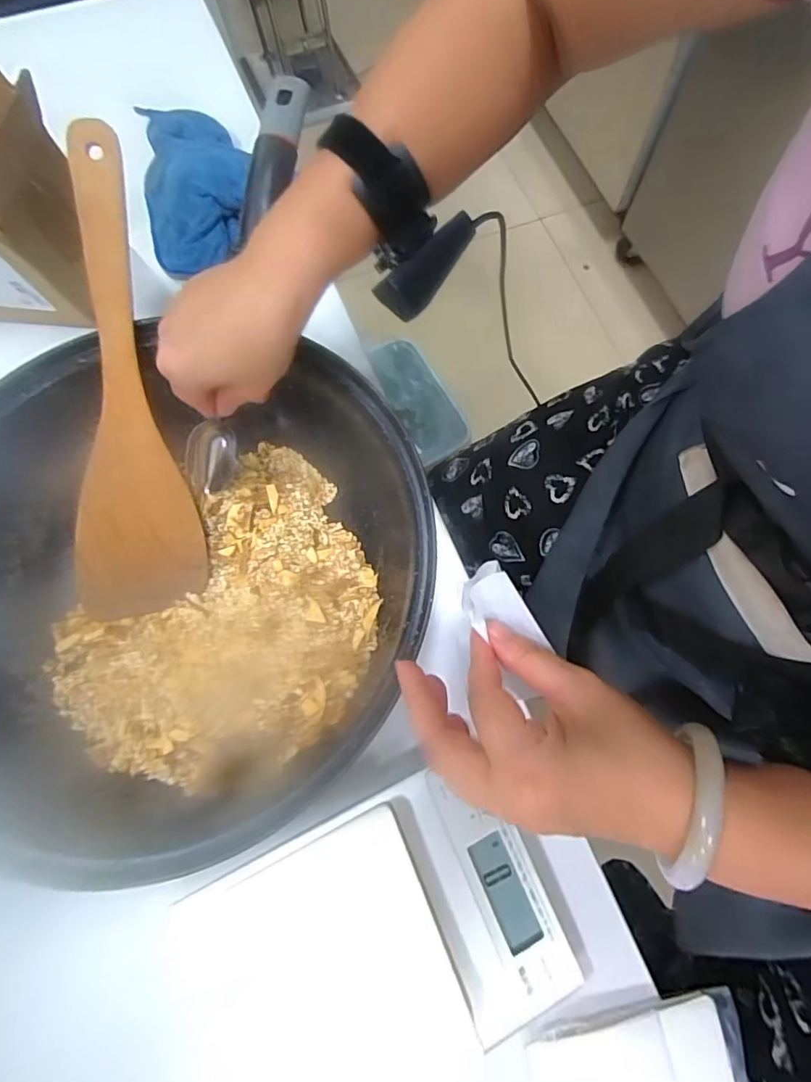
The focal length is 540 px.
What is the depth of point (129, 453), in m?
0.35
